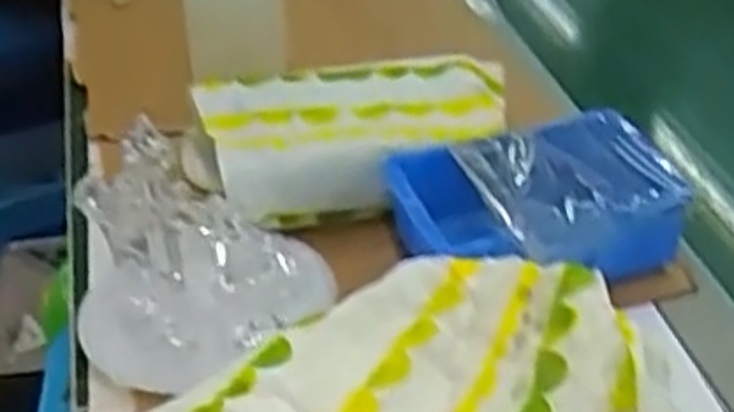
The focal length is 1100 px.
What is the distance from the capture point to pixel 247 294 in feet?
1.812

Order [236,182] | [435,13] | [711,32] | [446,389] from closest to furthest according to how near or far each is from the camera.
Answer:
[446,389], [236,182], [435,13], [711,32]

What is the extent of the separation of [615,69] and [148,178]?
1.301 meters

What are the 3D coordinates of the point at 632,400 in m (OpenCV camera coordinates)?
(0.107, 0.078, 0.439)

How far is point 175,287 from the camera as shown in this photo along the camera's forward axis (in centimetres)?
55.6

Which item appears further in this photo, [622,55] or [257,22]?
[622,55]

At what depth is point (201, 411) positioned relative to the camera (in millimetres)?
491

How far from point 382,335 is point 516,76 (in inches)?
16.48

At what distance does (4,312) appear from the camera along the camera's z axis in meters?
1.426

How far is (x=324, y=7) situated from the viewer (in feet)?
3.234

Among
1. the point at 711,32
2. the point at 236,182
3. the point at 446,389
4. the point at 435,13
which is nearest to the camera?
the point at 446,389

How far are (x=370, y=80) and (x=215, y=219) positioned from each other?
0.209 meters

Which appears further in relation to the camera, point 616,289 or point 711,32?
point 711,32

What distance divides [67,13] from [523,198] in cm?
48.8

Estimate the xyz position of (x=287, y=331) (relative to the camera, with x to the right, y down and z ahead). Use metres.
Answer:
(-0.037, 0.060, 0.526)

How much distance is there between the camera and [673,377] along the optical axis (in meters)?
0.494

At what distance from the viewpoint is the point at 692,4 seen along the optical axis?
1.612 meters

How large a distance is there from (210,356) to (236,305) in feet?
0.107

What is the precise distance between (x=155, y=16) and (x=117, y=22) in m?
0.034

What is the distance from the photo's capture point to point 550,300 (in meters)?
0.483

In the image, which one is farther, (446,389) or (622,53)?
(622,53)

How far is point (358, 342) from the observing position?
513 mm

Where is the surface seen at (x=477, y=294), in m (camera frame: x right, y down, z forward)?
(0.051, 0.041, 0.504)
